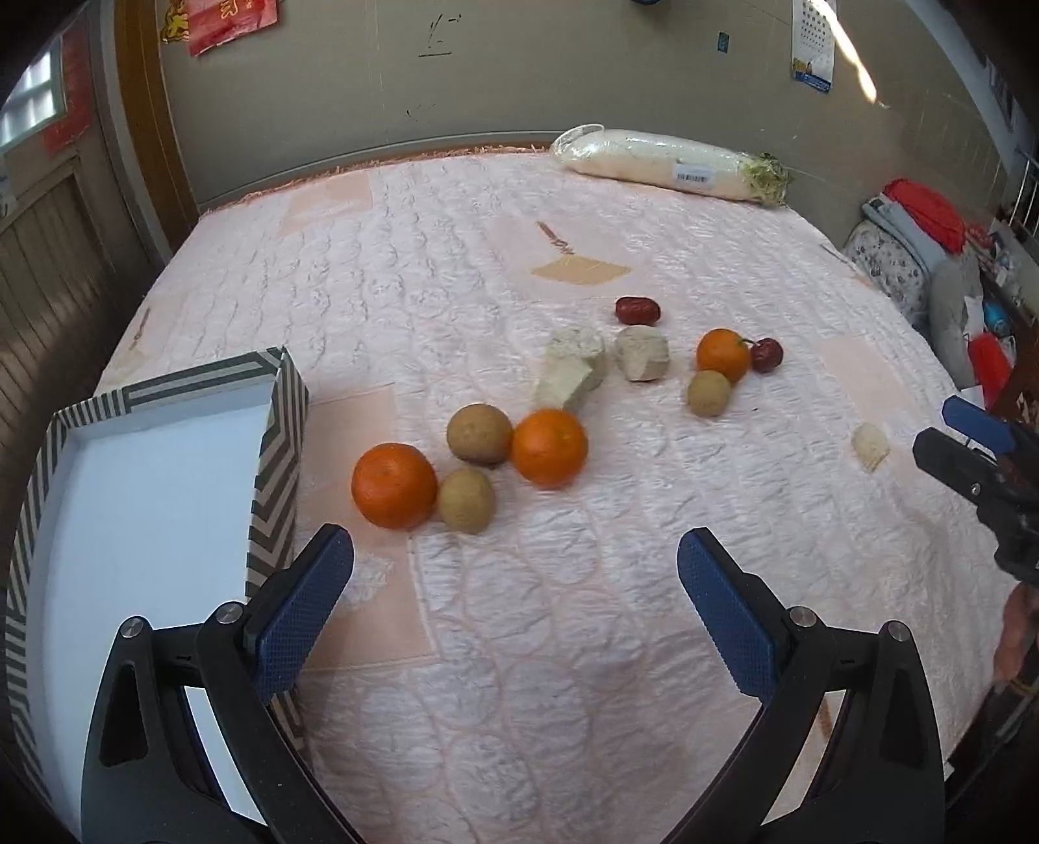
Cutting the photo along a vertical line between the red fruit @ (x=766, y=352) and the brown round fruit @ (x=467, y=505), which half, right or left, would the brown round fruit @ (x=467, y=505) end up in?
left

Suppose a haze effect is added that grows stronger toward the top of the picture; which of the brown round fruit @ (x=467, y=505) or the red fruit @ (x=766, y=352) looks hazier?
the red fruit

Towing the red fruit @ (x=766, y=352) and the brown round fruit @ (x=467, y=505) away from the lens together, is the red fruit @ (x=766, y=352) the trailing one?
no

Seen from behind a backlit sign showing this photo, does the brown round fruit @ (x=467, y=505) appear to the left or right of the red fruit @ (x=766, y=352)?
right

